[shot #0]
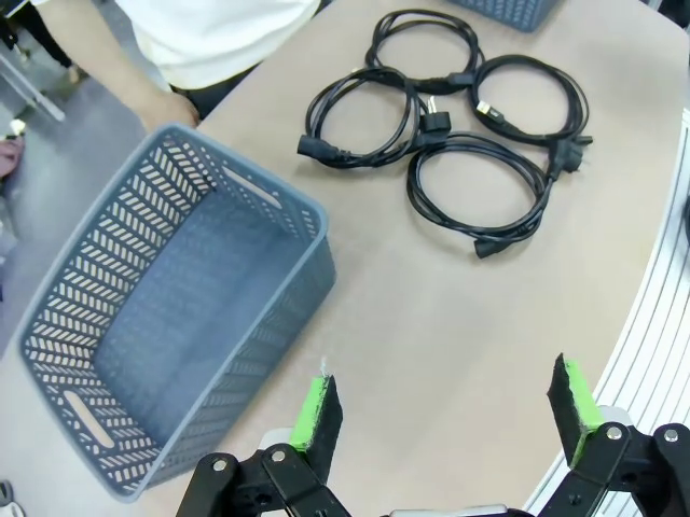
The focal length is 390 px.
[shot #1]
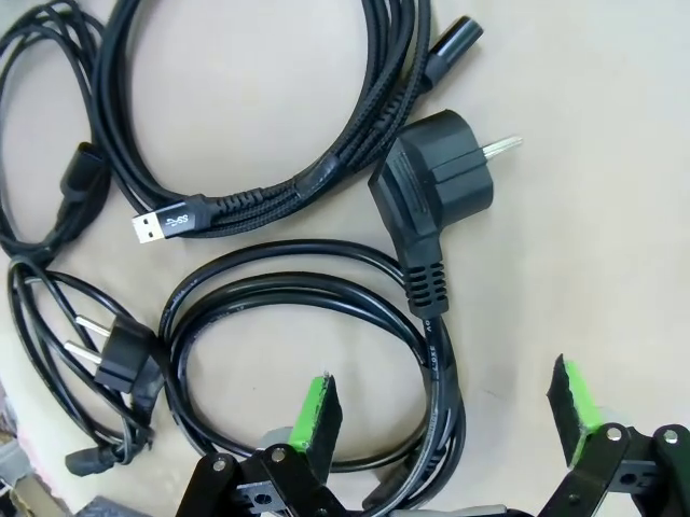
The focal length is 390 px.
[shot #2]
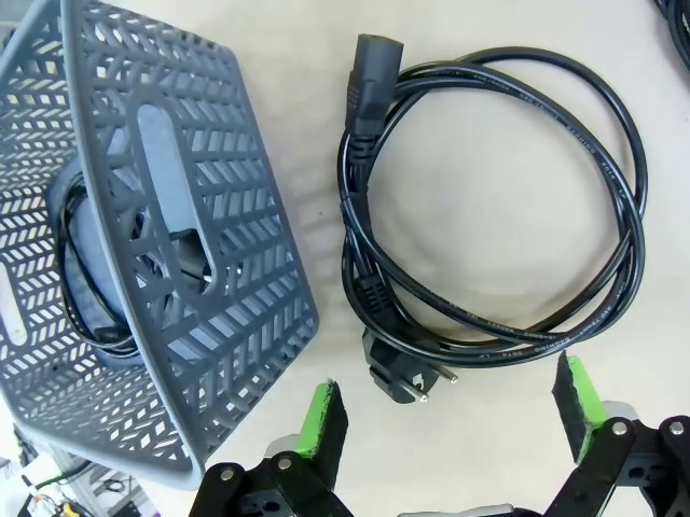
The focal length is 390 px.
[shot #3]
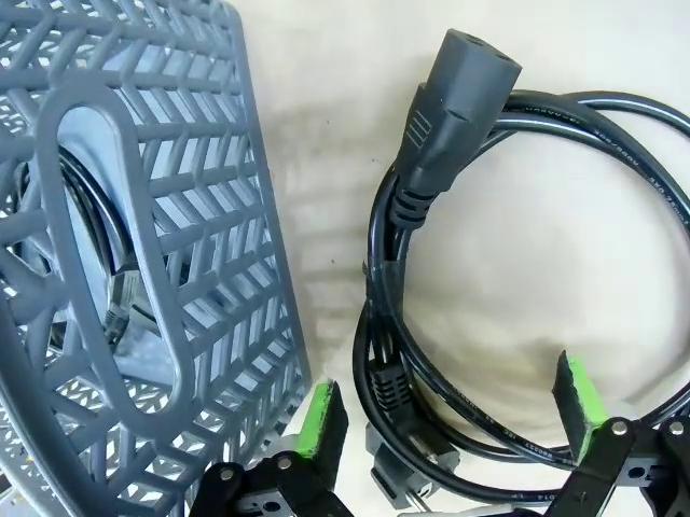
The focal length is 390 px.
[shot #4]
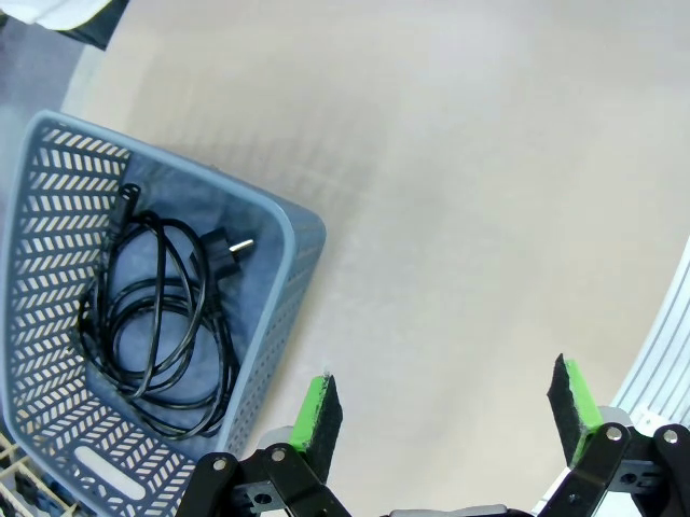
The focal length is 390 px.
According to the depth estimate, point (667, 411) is 0.264 meters from the camera.
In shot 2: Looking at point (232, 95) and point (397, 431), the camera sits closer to point (232, 95).
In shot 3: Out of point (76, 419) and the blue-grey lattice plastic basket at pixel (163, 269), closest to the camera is point (76, 419).
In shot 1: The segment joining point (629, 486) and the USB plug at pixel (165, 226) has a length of 0.183 meters.
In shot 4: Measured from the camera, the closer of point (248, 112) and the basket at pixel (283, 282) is the basket at pixel (283, 282).
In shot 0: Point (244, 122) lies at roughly 0.499 meters from the camera.
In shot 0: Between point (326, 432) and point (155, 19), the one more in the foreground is point (326, 432).
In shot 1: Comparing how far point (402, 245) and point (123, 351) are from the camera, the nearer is point (402, 245).
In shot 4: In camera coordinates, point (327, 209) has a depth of 0.301 meters.
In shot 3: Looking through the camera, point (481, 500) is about 0.121 meters away.
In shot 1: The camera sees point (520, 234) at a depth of 0.148 meters.
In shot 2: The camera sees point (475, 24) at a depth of 0.160 meters.
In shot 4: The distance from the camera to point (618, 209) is 0.264 meters.
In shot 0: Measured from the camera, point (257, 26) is 0.507 meters away.
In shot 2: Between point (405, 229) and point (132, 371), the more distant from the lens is point (132, 371).
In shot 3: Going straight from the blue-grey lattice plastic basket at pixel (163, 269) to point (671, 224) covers 0.168 meters.
